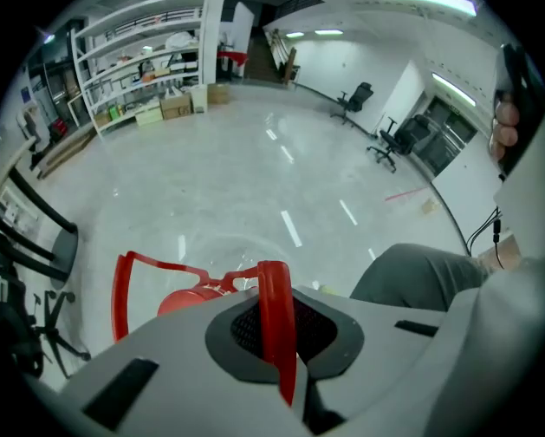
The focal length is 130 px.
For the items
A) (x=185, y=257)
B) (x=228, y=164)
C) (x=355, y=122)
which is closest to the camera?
(x=185, y=257)

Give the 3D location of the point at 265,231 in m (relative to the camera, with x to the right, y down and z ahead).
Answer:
(-0.041, 0.080, 0.776)

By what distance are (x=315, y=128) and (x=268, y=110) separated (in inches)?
35.33

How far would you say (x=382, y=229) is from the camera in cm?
100.0

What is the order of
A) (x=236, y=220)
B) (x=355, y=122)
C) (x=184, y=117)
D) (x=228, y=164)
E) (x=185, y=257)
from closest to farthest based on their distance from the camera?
(x=185, y=257) < (x=236, y=220) < (x=228, y=164) < (x=184, y=117) < (x=355, y=122)

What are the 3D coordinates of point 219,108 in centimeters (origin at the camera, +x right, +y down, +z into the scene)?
(-86.3, -177.7, 169.1)

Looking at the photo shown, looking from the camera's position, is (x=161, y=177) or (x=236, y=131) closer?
(x=161, y=177)

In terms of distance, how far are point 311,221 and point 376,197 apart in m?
0.99

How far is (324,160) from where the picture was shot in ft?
4.39

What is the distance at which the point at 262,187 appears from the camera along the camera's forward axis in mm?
947

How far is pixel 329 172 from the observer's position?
1.25 meters

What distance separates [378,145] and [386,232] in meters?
2.83

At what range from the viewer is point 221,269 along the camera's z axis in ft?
2.04

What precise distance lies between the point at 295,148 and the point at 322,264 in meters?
1.21

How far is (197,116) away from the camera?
57.29 inches

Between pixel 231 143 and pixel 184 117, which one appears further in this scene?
pixel 184 117

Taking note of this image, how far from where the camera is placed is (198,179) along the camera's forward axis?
34.77 inches

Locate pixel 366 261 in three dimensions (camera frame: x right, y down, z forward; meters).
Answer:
(0.683, 0.312, 0.805)

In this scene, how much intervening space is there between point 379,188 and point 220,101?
2.86m

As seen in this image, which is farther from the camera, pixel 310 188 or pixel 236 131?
pixel 236 131

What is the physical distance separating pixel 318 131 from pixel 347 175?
3.496 ft

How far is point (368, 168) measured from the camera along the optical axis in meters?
1.55

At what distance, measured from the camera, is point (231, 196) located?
0.86 metres
